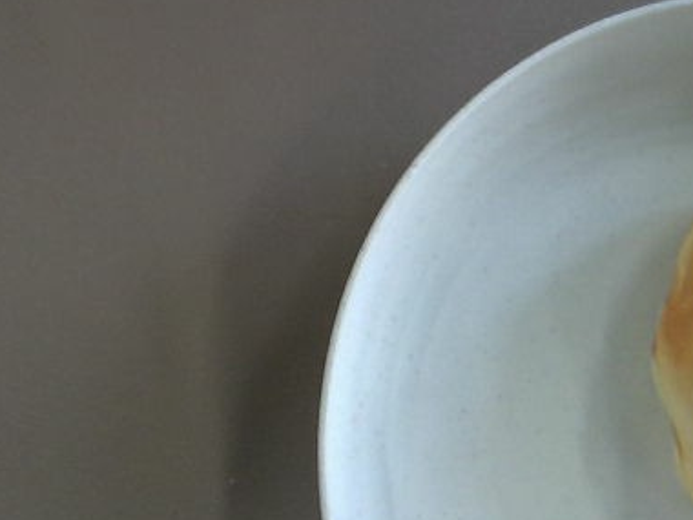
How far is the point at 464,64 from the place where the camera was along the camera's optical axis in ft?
0.628

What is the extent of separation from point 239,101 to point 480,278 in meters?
0.065

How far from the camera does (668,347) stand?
0.558 ft

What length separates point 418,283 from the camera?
7.11 inches

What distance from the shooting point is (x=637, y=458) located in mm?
185

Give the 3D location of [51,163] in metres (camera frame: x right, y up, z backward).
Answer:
(-0.061, 0.020, -0.171)

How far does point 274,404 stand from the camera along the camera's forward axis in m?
0.175

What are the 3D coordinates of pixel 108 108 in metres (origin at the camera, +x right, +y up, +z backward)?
(-0.050, 0.032, -0.174)

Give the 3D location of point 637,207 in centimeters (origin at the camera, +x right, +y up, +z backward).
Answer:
(6.3, 1.2, -19.3)

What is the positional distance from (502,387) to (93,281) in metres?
0.089

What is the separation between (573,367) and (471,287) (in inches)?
1.07

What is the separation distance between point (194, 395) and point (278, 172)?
1.95 inches

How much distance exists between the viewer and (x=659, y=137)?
193 millimetres

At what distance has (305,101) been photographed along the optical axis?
18.2cm

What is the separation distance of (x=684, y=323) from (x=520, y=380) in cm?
3.6

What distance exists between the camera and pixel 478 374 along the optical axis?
187 millimetres

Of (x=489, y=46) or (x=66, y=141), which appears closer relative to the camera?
(x=66, y=141)

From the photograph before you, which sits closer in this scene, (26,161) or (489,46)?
(26,161)

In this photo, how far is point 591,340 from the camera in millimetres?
189

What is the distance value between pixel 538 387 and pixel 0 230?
11.8 centimetres
